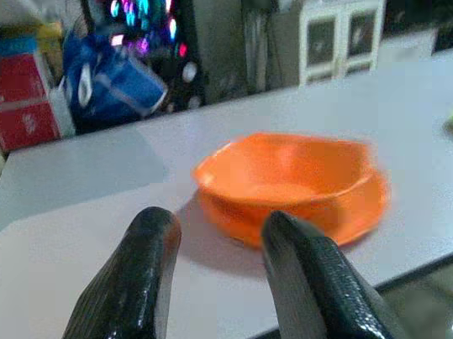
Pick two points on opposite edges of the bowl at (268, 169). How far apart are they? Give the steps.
True size ≈ 18.0 cm
Endpoints: (198, 165), (369, 176)
Apparent size = sqrt((369 - 198)^2 + (176 - 165)^2) = 171 px
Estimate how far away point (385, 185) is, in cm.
37.4
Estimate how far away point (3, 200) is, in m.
0.533
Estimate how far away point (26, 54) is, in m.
0.778
